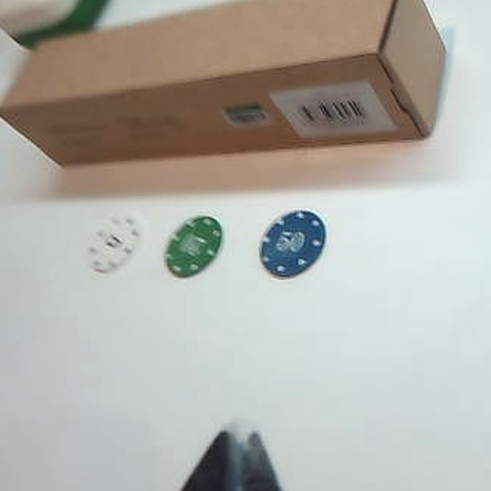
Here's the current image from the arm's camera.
**Question:** If the long brown cardboard box at (331, 61) is the target, which direction of camera turn would worsen the aim, right or left?
**Answer:** Left

**Question:** With x growing to the right, is centre_x minus the long brown cardboard box at (331, 61)'s x less than zero?
**Answer:** Yes

